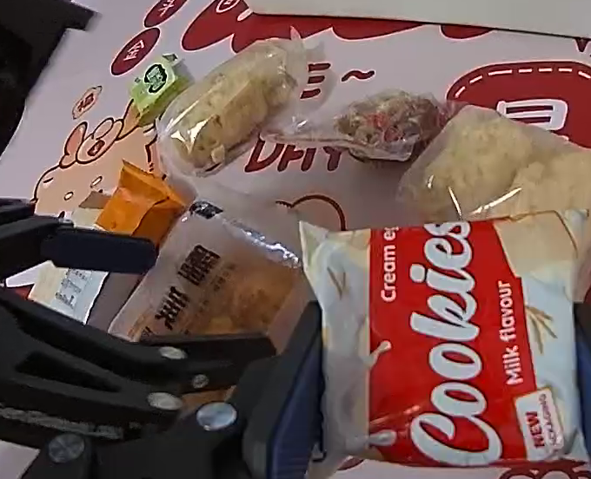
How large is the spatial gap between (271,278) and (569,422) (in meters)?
0.143

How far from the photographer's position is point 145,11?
52.6 centimetres

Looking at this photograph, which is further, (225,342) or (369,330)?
(225,342)

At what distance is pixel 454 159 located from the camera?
0.206 meters

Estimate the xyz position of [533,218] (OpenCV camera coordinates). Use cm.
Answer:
(5.3, -0.4, 11.2)

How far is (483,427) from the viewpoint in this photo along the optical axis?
92 mm

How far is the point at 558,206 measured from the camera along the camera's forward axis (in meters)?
0.178

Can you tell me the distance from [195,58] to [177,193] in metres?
0.152

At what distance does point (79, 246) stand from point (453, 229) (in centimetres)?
17.2

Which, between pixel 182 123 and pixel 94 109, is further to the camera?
pixel 94 109

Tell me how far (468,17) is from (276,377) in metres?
0.263

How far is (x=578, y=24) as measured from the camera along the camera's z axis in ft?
0.783

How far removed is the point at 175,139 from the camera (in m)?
0.316

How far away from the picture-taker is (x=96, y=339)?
14.5 cm

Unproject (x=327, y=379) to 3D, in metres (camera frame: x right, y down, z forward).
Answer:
(0.005, 0.028, 0.106)

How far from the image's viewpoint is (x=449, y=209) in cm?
20.6

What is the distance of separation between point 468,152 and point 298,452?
154 millimetres

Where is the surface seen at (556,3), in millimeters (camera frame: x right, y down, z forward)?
(133, -125, 234)

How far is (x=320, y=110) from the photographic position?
310 millimetres

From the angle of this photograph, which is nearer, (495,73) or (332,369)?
(332,369)

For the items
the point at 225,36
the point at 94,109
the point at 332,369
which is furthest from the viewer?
the point at 94,109

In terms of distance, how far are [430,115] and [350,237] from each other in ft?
0.466

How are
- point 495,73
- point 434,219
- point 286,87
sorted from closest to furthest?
point 434,219, point 495,73, point 286,87
